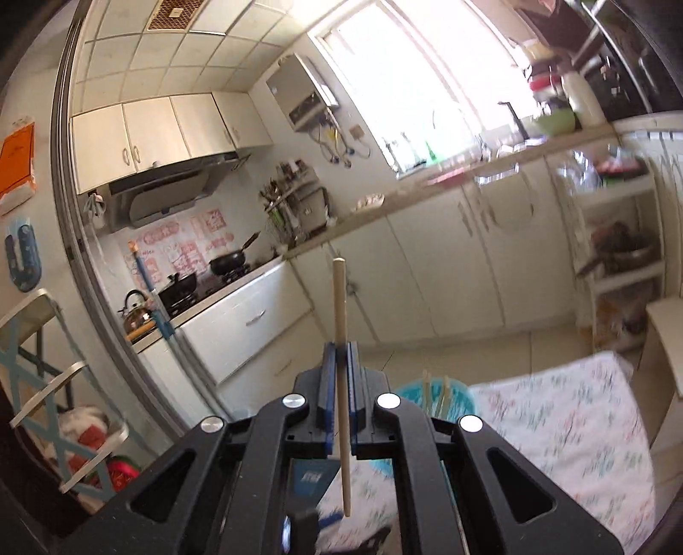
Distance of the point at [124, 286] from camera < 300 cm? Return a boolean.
true

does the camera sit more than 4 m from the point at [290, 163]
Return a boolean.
false

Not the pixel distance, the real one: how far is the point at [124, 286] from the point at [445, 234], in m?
The distance separating the point at [124, 286] and the point at [445, 234] is roughly 1.843 m.

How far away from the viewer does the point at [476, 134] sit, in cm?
The point at [476, 134] sits 116.0 cm from the camera.

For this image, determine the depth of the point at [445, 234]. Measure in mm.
The range from the camera to the point at [445, 234] is 1027 mm.

